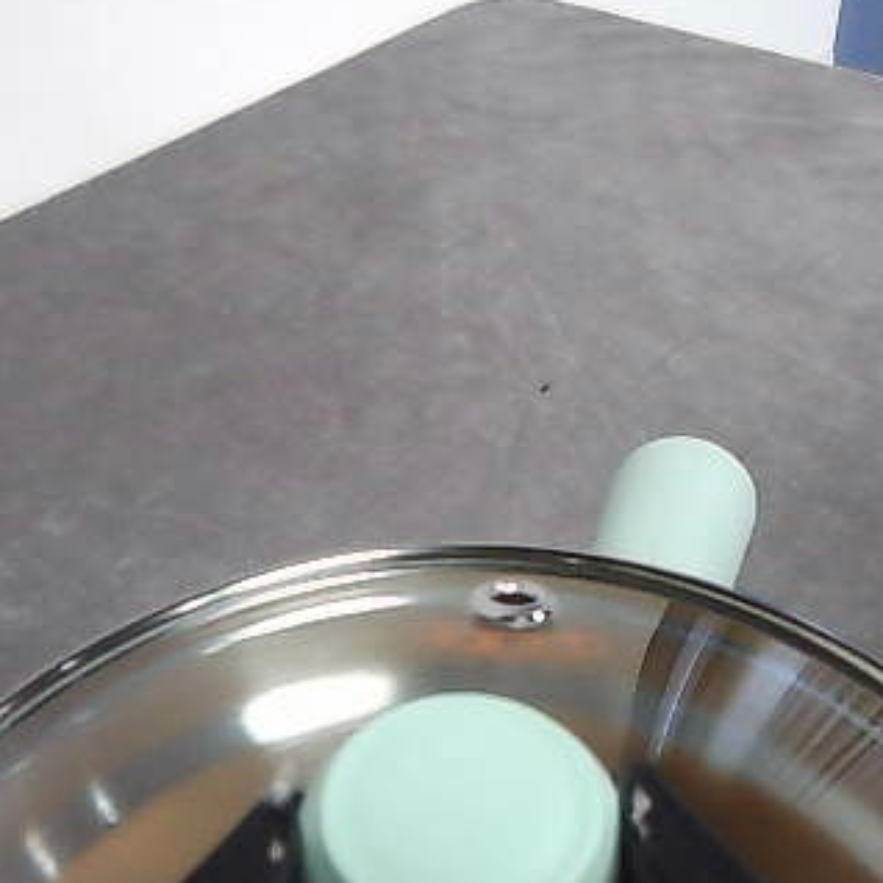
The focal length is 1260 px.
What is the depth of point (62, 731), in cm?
17.1
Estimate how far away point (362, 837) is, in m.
0.108
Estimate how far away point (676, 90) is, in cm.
72.6
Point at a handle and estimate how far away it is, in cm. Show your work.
Location: (678, 512)
Endpoints: (612, 486), (754, 523)
Span in the image = √((754 - 612)² + (523 - 486)²) = 147 px
True span ≈ 3.1 cm
Distance from the camera = focal length × true span / span in the image = 1260 × 3.1 / 147 = 26.6 cm
